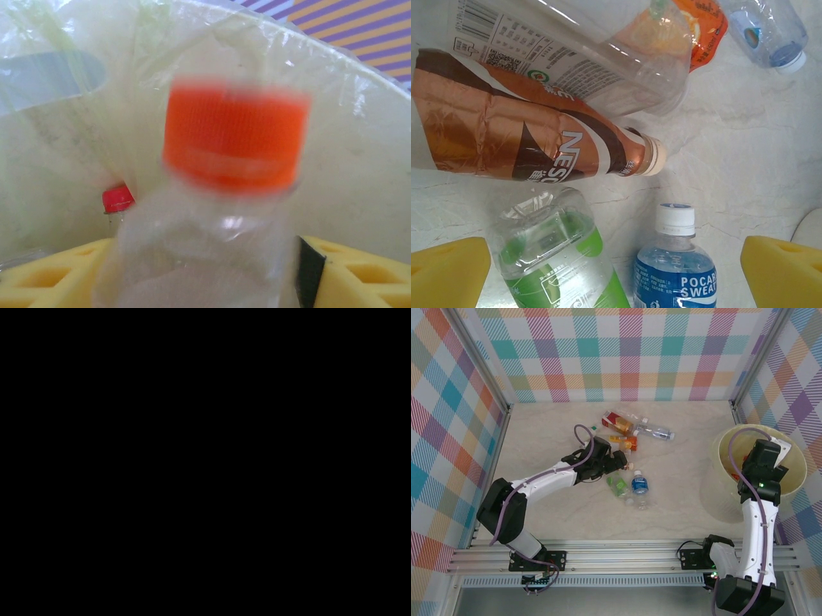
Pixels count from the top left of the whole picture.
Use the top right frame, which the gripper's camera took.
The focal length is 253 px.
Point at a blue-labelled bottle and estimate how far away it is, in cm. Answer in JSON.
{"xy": [676, 273], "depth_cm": 17.4}
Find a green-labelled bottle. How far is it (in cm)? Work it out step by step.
Location: (555, 254)
Edge pixels: (506, 283), (602, 243)
Size in pixels = sqrt((602 - 506)^2 + (283 - 243)^2) = 104 px
Physical size: about 5.3 cm
Depth = focal length * physical size / size in pixels = 253 * 5.3 / 104 = 12.9 cm
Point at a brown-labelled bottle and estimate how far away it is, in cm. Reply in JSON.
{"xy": [539, 141], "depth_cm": 12.1}
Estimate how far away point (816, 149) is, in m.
0.41
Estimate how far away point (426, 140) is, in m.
0.10
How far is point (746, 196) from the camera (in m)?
0.31
